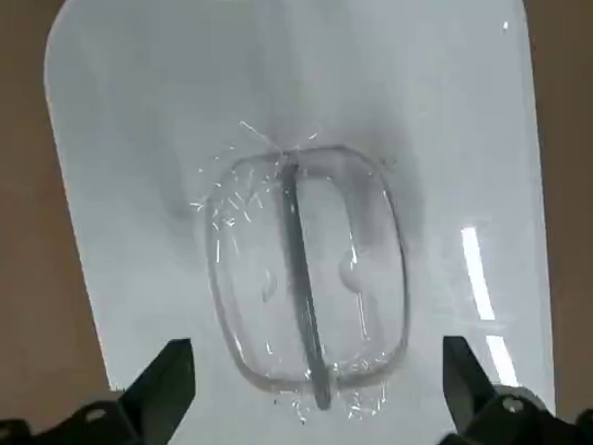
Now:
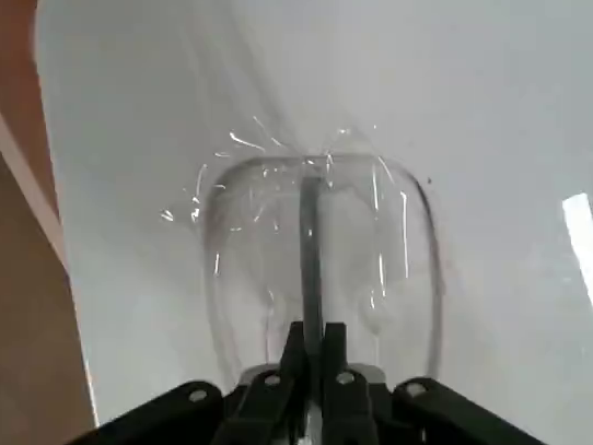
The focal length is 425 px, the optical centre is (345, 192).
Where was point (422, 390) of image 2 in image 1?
on the gripper
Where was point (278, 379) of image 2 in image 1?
on the gripper
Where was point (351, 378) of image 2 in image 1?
on the gripper
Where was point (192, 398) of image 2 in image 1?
on the gripper
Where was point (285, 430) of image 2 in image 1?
on the gripper
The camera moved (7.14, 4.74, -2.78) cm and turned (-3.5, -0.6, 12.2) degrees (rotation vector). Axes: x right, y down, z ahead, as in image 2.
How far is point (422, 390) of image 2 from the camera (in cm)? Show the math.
In image 1: it moves with the camera, so can't triangulate
Estimated depth ≈ 10.1 cm
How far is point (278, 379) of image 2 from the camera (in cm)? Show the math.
In image 1: it moves with the camera, so can't triangulate
Estimated depth ≈ 11.0 cm
